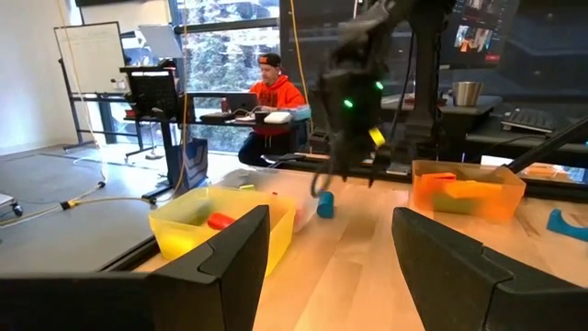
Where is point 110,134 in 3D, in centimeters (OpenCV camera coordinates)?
(-274.2, -49.9, 435.2)

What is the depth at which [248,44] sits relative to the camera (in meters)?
3.54

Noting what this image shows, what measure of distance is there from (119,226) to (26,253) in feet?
1.83

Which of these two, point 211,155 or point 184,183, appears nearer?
point 184,183

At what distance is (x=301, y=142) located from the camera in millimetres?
2657

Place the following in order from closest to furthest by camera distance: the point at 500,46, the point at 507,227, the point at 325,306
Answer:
1. the point at 325,306
2. the point at 507,227
3. the point at 500,46

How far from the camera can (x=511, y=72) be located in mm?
3102

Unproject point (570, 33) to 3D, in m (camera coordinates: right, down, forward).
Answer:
(2.638, -1.301, 2.846)

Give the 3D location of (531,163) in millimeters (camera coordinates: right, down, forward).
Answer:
(490, -11, 613)

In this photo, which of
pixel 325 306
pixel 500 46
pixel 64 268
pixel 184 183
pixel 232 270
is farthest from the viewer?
pixel 184 183

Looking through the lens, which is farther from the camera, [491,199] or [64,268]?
[64,268]

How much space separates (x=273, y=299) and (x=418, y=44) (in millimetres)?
558

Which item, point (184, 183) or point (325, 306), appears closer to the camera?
point (325, 306)

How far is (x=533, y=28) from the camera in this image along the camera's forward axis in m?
2.93

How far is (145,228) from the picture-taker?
2.29 m

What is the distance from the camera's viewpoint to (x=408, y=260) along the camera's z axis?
0.299 feet

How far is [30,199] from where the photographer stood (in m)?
2.83

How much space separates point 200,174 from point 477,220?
2.98m

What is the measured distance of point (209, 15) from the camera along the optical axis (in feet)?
11.70

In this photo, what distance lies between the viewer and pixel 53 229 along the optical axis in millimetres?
2279

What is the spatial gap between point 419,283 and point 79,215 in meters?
3.08

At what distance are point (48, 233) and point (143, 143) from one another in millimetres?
2195

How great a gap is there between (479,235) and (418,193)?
0.415 feet
